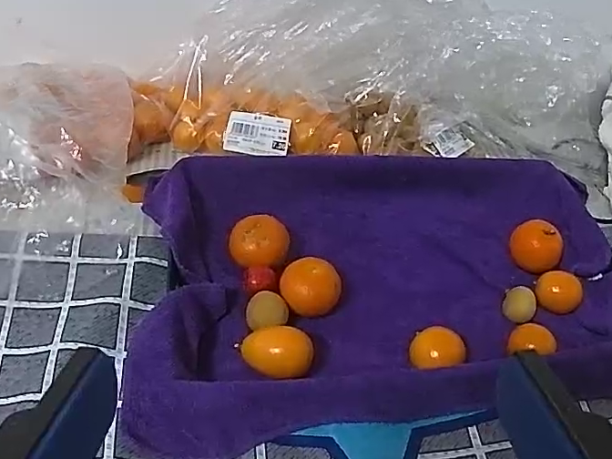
**I'm curious how wide the orange at (308, 282) is. I need it in metres.**
0.039m.

**When you look at this photo, can you tell me which of the two, the purple towel at (414, 233) or the orange at (308, 282), is positioned farther away from the camera that took it?**
The purple towel.

**Distance between the orange at (308, 282) and the reddish fruit at (258, 279) please
I need it in metres.**
0.034m.

